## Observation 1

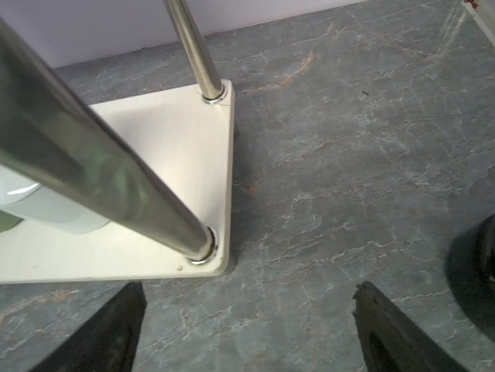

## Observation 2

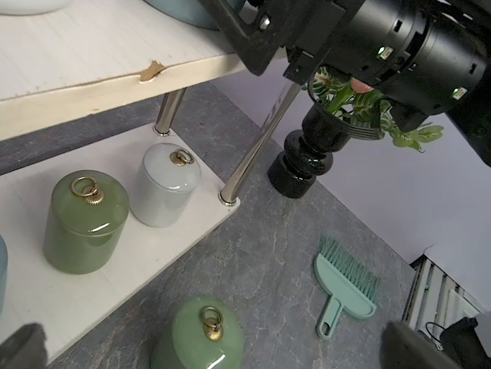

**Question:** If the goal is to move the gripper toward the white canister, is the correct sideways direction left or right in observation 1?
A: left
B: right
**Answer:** A

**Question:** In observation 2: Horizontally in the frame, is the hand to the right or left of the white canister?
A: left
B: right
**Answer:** B

